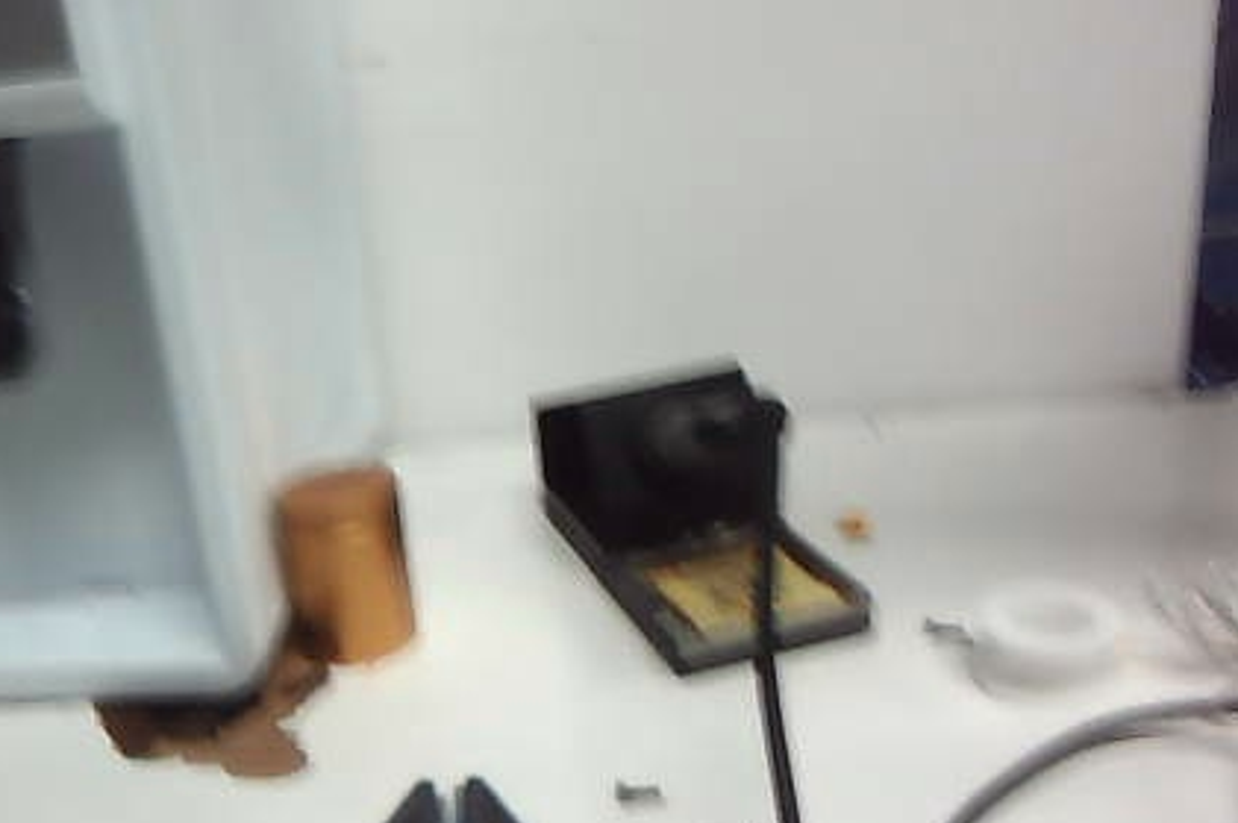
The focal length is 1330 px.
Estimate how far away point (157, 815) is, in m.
0.42
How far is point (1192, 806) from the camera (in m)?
0.37
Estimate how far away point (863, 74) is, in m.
0.59
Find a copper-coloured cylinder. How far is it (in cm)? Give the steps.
Location: (339, 518)
Endpoints: (331, 474), (357, 660)
Apparent size = √((357 - 331)² + (660 - 474)²) = 188 px
Physical size ≈ 6.9 cm
Distance = focal length · physical size / apparent size = 1330 · 6.9 / 188 = 48.8 cm
